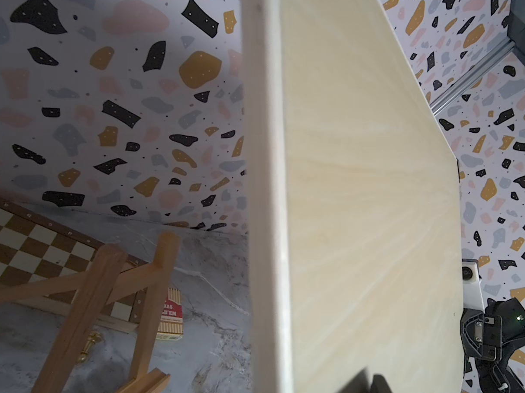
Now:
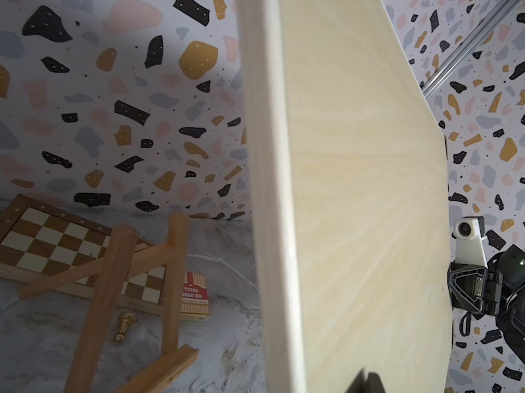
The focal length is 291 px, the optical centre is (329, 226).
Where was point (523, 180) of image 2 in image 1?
[500, 220]
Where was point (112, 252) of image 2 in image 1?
[94, 274]
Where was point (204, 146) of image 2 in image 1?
[194, 155]
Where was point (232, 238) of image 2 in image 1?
[212, 251]
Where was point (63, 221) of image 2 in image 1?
[28, 222]
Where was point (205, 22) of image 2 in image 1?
[212, 34]
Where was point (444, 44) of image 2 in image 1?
[437, 84]
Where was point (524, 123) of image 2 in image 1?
[505, 167]
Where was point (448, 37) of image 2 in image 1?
[441, 77]
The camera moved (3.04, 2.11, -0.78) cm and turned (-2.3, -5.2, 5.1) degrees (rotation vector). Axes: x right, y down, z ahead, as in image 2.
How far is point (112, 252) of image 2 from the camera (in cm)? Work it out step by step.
In image 1: (94, 274)
Lens distortion: small
With the camera's turn undone = (94, 274) rotated by (2.3, 5.2, -5.1) degrees = (140, 277)
Disparity in x = 140 - 112 = 28 px
Pixels from centre = 140 - 329 = -189 px
Depth = (focal length * move right - pixels from centre * move ahead) / disparity = (291 * 3.04 - (-189) * (-0.78)) / 28 = (884.64 - 147.42) / 28 = 737.22 / 28 = 26.3 cm
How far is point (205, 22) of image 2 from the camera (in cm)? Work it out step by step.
In image 1: (212, 34)
Lens distortion: small, but non-square pixels can throw off triangulation
Estimated depth ~ 42.9 cm
